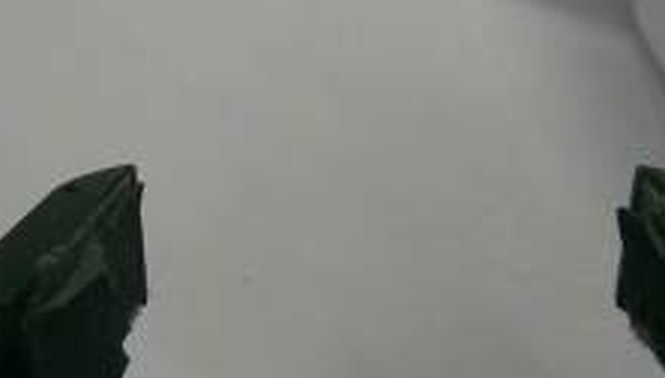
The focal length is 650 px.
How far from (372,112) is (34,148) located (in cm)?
11.4

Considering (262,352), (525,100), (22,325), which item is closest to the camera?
(22,325)

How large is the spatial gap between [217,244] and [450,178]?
72 mm

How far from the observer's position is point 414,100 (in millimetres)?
214

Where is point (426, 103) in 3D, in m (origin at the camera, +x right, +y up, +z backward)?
(0.031, 0.028, -0.213)

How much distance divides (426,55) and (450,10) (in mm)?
24

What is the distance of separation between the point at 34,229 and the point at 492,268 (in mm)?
130

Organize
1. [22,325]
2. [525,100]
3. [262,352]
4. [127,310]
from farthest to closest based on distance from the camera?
[525,100] → [262,352] → [127,310] → [22,325]

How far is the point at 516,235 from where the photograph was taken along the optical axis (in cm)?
18.4

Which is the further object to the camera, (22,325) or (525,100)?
(525,100)

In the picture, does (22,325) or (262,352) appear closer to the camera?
(22,325)

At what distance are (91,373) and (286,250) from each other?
0.111 metres

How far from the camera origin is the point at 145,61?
23.5cm

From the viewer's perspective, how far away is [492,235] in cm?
18.5

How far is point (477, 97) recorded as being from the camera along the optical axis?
21.3 centimetres

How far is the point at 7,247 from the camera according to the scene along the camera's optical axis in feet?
0.240

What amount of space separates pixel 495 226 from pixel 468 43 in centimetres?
7.3

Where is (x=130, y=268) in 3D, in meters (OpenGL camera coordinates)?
(-0.028, -0.011, -0.090)

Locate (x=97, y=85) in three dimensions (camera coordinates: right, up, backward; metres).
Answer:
(-0.084, 0.037, -0.230)

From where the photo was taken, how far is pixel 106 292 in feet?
0.265

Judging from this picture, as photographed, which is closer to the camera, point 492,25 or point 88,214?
point 88,214

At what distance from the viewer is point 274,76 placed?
225 millimetres

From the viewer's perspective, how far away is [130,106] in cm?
22.3
